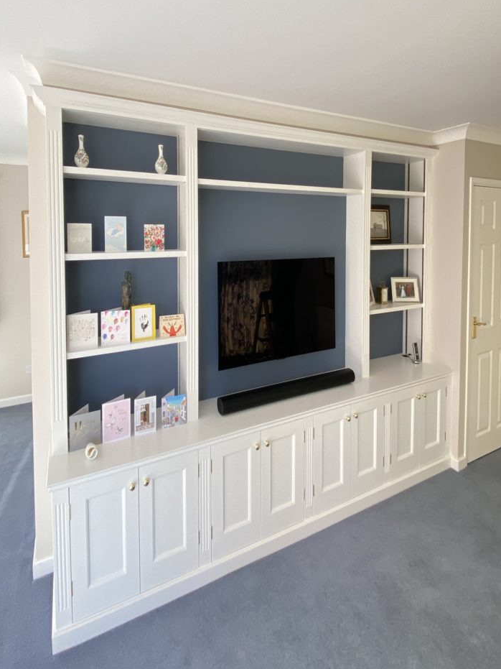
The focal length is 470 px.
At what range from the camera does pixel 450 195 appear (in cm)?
348

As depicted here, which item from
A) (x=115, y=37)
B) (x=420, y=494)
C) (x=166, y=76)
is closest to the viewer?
(x=115, y=37)

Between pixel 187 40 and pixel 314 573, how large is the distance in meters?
2.55

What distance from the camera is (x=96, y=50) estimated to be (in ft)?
6.44

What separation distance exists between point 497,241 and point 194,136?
2537 millimetres

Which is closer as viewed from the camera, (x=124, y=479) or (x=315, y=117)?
(x=124, y=479)

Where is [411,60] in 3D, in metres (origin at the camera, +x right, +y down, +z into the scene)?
(0.71, -1.20, 2.11)

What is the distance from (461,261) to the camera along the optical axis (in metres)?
3.43

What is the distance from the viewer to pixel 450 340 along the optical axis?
11.7ft

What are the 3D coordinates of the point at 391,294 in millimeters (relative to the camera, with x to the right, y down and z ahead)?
(1115, -310, 3754)

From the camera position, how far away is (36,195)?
227 cm

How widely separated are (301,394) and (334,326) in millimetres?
638

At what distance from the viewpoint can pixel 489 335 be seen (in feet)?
12.3

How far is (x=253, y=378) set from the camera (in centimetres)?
307

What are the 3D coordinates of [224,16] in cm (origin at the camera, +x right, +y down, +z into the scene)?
(-9, -112, 170)

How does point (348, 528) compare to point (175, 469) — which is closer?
point (175, 469)

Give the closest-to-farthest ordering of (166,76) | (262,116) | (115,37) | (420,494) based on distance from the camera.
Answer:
(115,37) < (166,76) < (262,116) < (420,494)

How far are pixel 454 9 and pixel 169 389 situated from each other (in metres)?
2.15

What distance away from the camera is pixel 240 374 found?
3011 millimetres

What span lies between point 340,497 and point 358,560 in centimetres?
44

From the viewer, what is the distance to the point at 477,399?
12.2 ft

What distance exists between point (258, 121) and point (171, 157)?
0.52m
